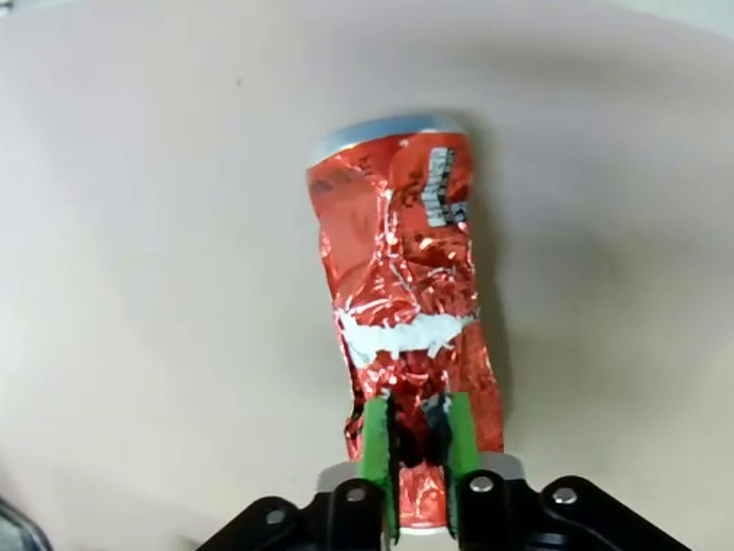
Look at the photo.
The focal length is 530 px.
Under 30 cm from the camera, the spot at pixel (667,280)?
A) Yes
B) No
A

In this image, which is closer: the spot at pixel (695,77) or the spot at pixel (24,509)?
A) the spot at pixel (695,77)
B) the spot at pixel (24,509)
A

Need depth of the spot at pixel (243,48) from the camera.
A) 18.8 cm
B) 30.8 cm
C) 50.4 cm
A

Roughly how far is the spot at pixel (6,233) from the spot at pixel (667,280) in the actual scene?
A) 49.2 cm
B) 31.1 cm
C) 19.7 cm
B

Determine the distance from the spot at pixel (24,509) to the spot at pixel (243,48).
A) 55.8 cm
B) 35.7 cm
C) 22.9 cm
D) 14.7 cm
B

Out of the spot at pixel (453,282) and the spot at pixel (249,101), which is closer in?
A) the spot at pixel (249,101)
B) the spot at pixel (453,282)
B

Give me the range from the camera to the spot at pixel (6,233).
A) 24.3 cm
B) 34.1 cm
A

